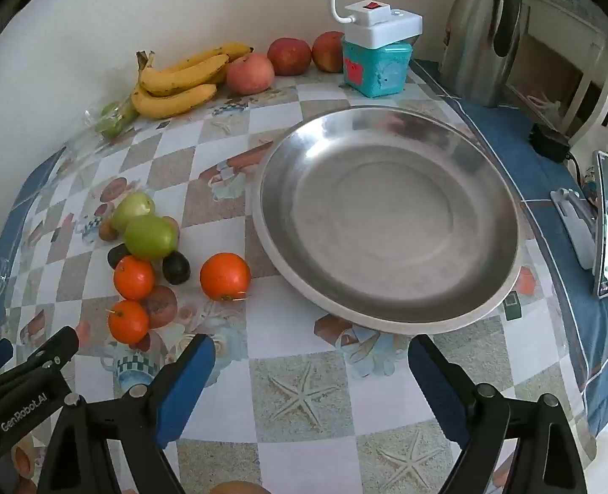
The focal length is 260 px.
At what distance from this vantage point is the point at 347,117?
246mm

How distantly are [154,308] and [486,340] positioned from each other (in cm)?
27.2

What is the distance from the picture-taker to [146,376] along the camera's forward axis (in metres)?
0.161

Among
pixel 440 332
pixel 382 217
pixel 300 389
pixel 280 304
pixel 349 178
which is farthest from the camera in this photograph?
pixel 349 178

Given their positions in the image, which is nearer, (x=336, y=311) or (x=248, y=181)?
(x=336, y=311)

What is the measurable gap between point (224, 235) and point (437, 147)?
0.234m

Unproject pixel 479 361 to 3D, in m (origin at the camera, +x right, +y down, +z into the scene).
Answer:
(0.131, 0.083, 0.146)

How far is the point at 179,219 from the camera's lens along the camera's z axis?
0.235m

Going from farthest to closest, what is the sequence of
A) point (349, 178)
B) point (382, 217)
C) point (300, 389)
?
point (349, 178) → point (382, 217) → point (300, 389)

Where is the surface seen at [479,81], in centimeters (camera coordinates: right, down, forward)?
(28.4, -28.1, 28.9)

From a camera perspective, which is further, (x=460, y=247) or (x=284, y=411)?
(x=460, y=247)

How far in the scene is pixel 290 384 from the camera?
156 millimetres

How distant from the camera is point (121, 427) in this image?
0.046 metres

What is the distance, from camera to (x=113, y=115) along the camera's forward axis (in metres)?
0.318

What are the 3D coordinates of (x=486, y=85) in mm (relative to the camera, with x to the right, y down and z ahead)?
(297, -276, 288)

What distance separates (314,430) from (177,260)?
161mm

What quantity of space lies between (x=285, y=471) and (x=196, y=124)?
397mm

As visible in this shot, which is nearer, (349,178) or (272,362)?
(272,362)

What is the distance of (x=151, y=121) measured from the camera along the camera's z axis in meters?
0.352

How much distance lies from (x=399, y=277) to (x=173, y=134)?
1.113ft

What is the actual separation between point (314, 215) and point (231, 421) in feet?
0.573

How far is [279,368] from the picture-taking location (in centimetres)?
16.2

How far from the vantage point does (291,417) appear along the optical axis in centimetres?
14.5
